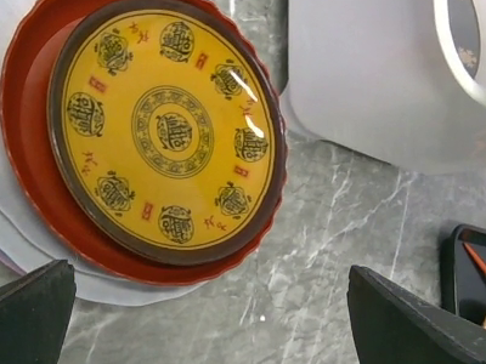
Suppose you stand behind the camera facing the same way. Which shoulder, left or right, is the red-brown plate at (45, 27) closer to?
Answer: left
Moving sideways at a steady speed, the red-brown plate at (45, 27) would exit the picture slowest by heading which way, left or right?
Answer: right
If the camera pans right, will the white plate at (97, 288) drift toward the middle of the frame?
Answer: no
